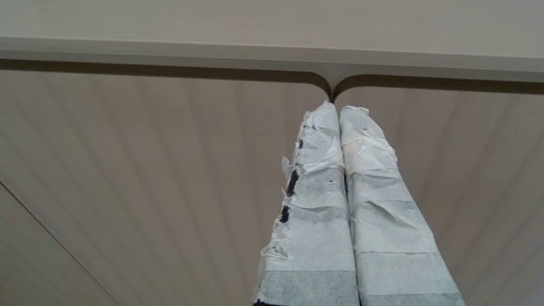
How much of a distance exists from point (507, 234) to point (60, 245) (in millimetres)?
651

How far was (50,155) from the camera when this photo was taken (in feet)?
1.609

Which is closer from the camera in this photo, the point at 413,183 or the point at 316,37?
the point at 316,37

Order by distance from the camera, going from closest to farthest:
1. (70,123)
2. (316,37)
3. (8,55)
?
1. (316,37)
2. (8,55)
3. (70,123)

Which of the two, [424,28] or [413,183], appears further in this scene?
[413,183]

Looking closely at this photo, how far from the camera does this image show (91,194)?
55.2 cm

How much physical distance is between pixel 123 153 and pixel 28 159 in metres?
0.120

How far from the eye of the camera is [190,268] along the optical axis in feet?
2.325

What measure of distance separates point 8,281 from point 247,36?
2.638 feet

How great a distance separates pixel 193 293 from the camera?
806 mm

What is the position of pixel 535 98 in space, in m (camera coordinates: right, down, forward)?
(0.220, -0.045, 0.339)

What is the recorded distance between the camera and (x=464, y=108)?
35.9 cm

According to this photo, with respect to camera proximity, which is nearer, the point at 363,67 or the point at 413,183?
the point at 363,67

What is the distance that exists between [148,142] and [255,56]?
0.167 m

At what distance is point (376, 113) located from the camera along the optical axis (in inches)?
14.71

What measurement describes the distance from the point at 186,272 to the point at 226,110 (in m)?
0.420

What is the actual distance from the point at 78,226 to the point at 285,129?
38.8 centimetres

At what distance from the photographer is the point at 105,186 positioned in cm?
53.0

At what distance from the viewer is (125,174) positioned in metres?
0.503

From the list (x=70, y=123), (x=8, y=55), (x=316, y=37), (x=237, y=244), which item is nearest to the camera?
(x=316, y=37)

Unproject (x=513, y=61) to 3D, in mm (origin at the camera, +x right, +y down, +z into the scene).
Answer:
(190, -72, 322)

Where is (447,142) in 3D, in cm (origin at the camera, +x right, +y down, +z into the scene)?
(16.7, -1.0, 39.5)

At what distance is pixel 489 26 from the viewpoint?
13.56 inches
